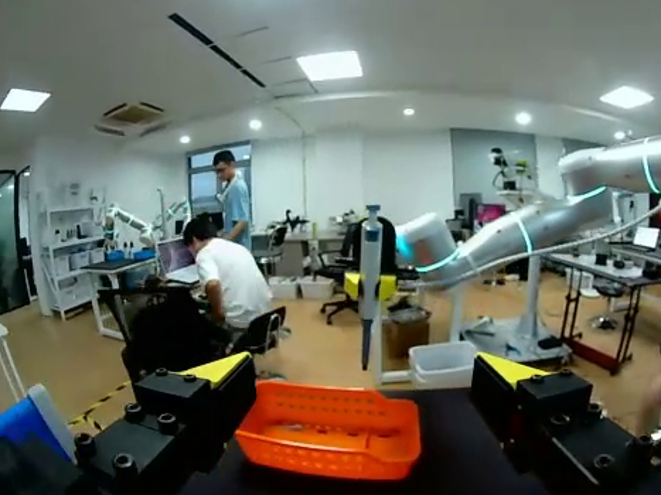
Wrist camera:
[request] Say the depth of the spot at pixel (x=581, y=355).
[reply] 1.61 m.
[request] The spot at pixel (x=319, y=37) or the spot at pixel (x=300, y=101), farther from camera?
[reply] The spot at pixel (x=300, y=101).
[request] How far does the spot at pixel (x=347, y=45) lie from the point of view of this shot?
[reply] 2.31 m.
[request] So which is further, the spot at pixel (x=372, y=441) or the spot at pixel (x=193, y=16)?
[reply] The spot at pixel (x=193, y=16).
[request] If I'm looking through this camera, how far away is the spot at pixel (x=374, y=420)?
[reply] 0.48 m.
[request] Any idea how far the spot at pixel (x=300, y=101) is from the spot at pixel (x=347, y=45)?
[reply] 1.33 m.
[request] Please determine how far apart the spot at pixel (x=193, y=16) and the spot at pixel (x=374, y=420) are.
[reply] 2.51 m.
